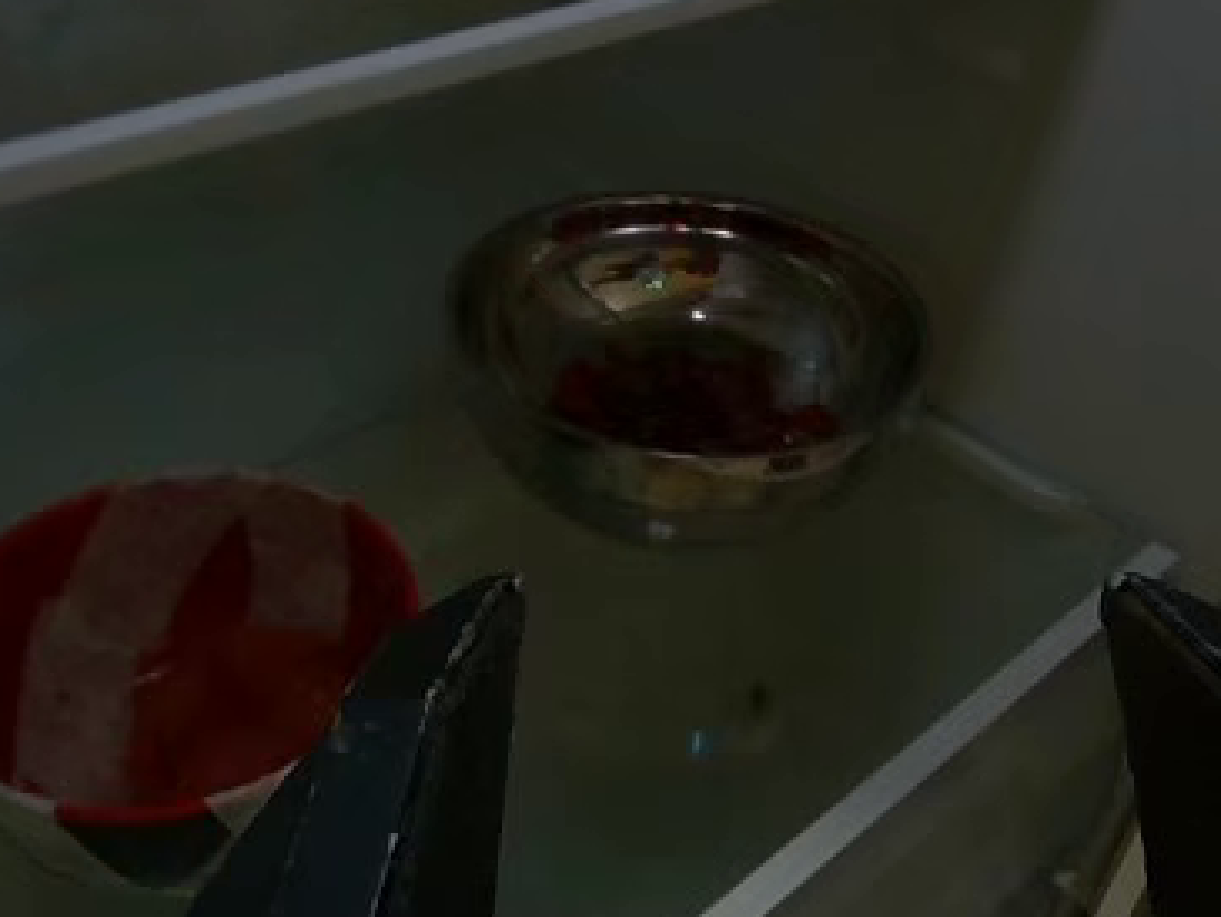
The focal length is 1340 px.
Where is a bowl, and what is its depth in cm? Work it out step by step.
Pixel: (694, 373)
Endpoints: (466, 368), (921, 368)
Apparent size = 921 − 466 = 455 px
True size ≈ 17.6 cm
Distance from the camera = focal length × true size / apparent size = 1340 × 17.6 / 455 = 51.8 cm
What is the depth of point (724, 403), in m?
0.528
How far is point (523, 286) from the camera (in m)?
0.506
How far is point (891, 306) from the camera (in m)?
0.549
